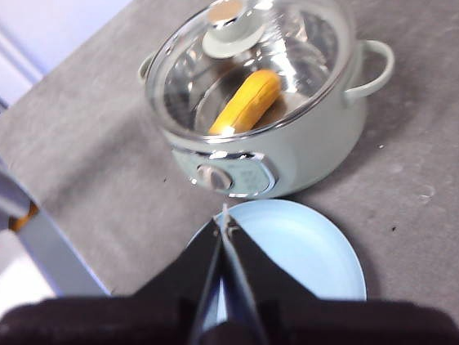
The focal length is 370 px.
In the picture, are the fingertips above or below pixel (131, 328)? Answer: above
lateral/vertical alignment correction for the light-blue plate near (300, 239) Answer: right: 86mm, then down: 160mm
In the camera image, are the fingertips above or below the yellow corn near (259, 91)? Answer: below
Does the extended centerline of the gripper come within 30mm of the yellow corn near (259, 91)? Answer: no
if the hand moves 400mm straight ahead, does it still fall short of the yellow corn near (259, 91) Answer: no
